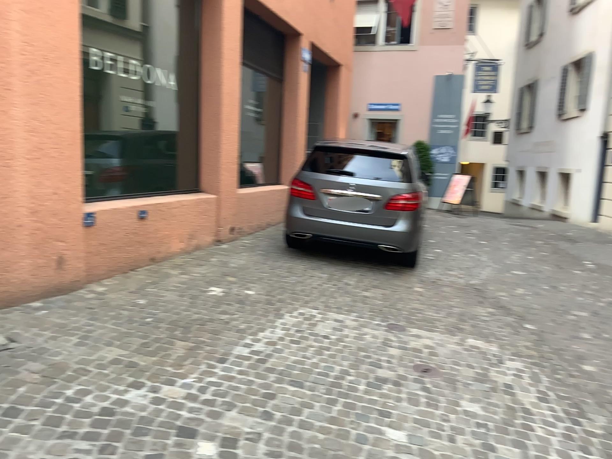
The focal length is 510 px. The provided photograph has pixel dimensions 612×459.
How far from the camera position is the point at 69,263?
13.3 feet

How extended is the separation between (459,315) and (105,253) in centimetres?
328

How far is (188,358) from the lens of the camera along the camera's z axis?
10.4 feet

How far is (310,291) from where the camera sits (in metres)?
4.95

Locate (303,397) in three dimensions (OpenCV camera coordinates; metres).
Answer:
(0.01, 0.95, 2.88)

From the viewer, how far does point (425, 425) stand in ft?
9.07

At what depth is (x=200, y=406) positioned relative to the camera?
2.63 meters

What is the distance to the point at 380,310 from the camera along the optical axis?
15.2 feet

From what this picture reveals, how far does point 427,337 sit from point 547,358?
924 mm

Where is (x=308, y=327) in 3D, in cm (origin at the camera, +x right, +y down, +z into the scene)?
(6, 77, 399)

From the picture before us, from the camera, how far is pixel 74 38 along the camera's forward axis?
3.79 m

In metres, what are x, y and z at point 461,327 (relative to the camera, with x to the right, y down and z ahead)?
(1.40, 0.86, 4.45)

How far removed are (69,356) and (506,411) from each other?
2616mm

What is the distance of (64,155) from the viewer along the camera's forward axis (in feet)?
12.7

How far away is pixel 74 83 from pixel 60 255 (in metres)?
1.32

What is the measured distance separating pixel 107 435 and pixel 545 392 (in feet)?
8.97

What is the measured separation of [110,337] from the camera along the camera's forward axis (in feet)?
11.0

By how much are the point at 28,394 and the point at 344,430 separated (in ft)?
5.15
